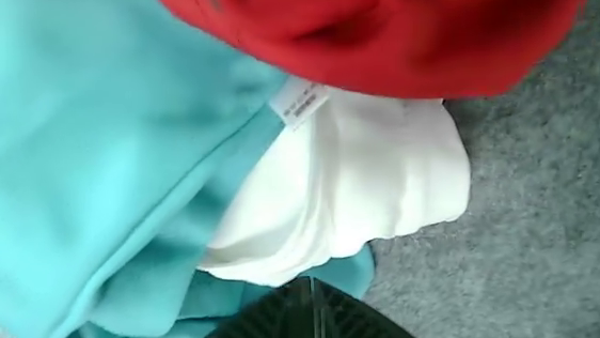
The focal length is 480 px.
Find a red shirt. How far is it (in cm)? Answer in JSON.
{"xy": [384, 15], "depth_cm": 11.0}
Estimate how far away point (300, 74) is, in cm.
11.8
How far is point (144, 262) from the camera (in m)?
0.131
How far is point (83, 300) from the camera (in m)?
0.121
